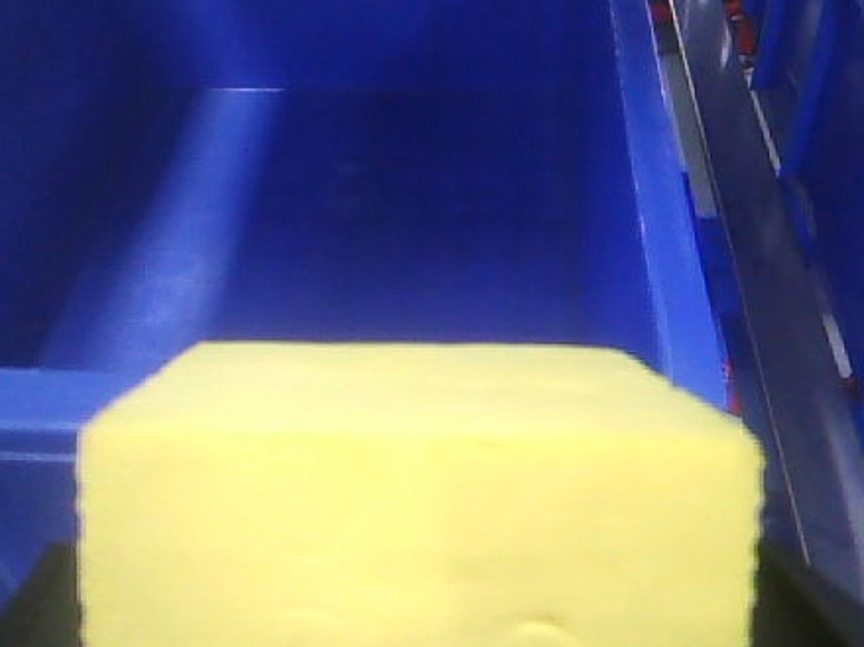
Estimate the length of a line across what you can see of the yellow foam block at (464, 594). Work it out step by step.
True size ≈ 5.2 cm
Edges: (83, 594), (748, 594)
Apparent size = 748 - 83 = 665 px
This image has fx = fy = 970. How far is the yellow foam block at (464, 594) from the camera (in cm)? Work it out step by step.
Distance from the camera = focal length × true size / apparent size = 970 × 5.2 / 665 = 7.6 cm
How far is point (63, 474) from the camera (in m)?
0.283
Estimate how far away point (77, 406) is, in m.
0.267
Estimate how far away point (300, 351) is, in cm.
10.2
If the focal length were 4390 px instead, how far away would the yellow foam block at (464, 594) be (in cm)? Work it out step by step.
Distance from the camera = focal length × true size / apparent size = 4390 × 5.2 / 665 = 34.3 cm
